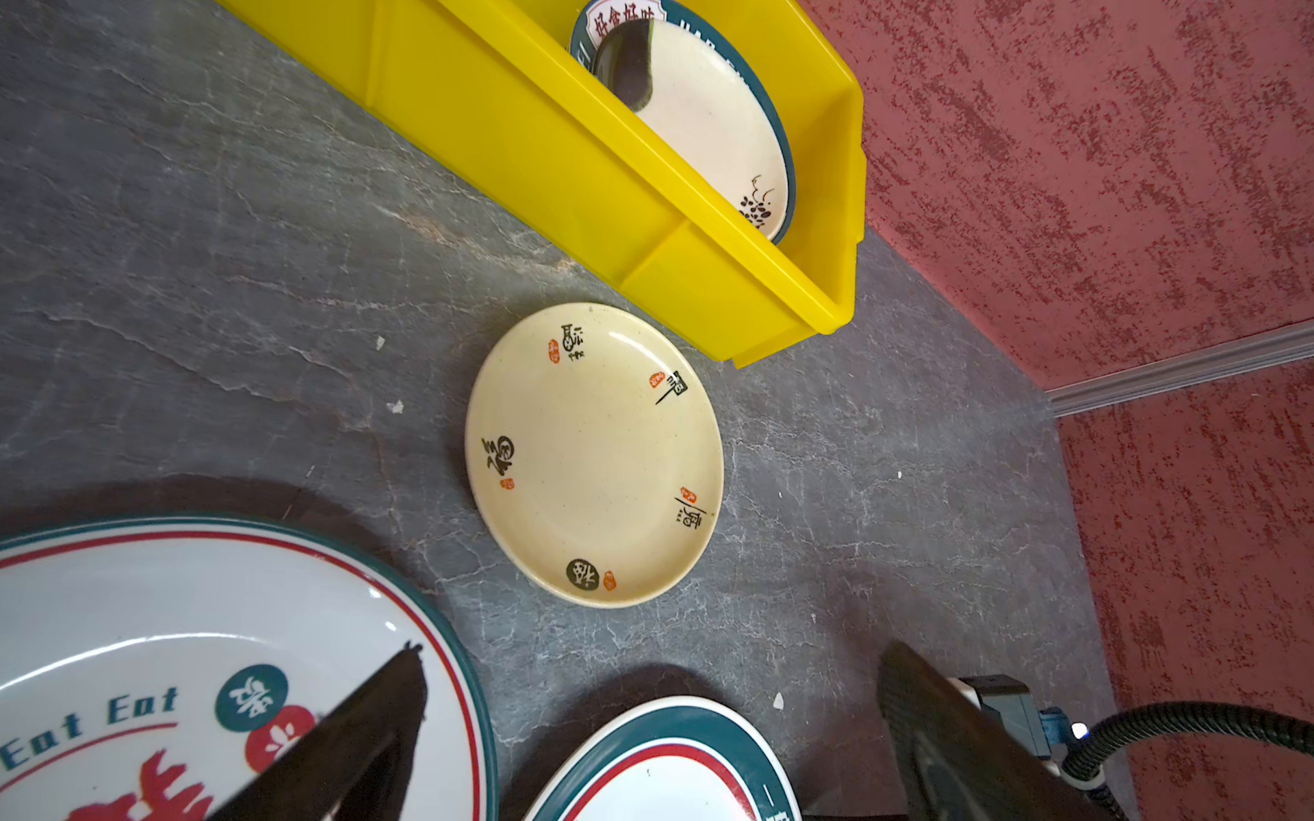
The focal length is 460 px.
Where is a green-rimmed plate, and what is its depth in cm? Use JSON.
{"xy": [681, 762], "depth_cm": 23.1}
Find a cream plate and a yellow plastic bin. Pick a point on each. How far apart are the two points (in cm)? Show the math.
Cream plate: at (595, 466), depth ≈ 25.3 cm
Yellow plastic bin: at (467, 72), depth ≈ 19.9 cm
Gap in the image plane ≈ 17.2 cm
Depth gap = 25.3 - 19.9 = 5.4 cm
Total distance = √(gap in the image plane² + depth gap²) = √(17.2² + 5.4²) = 18.0 cm
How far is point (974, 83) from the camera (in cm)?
43.3
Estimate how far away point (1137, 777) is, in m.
0.584
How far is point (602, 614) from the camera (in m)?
0.236
